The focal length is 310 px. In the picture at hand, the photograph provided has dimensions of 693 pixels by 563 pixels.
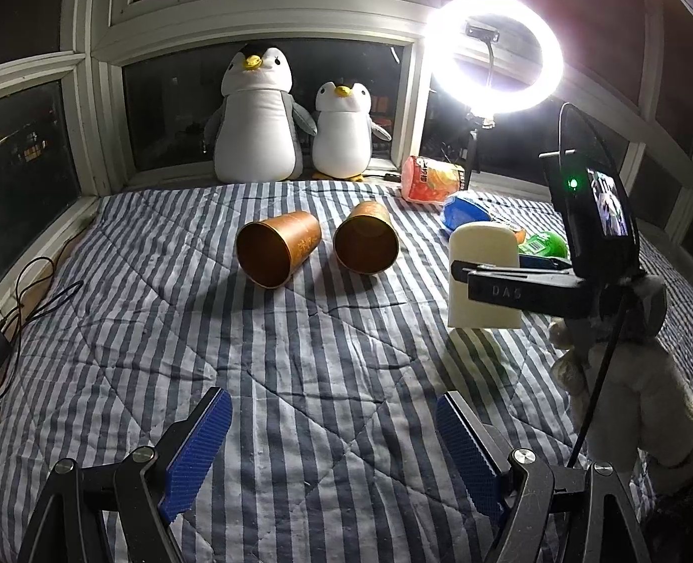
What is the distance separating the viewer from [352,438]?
20.1cm

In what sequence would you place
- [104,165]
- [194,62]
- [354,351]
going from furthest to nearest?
[104,165]
[194,62]
[354,351]

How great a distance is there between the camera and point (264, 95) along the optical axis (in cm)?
45.7

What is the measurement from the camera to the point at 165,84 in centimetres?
49.1

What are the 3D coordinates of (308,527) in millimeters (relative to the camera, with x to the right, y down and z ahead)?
(-23, 155, 147)

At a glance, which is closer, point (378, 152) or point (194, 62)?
point (194, 62)

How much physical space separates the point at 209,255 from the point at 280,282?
116 mm

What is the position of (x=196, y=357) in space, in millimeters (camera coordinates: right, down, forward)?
(-132, 65, 241)

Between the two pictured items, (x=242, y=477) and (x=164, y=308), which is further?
(x=164, y=308)

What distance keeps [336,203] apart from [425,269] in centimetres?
20.1

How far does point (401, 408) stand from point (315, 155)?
50.9cm

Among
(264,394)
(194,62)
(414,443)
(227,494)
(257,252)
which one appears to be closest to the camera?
(227,494)

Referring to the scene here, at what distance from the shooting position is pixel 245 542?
0.132m

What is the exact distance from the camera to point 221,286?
1.033 feet

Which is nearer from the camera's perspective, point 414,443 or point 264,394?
point 414,443

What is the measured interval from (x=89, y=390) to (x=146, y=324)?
0.305 ft

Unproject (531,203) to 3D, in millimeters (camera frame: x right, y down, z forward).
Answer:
(431, -190, 607)

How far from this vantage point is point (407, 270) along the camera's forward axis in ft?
1.212

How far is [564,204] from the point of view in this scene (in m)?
0.147

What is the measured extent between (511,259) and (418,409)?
153 millimetres

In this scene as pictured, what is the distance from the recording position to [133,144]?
1.839 ft

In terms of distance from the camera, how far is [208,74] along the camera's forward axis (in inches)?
19.83

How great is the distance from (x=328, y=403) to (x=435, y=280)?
207mm
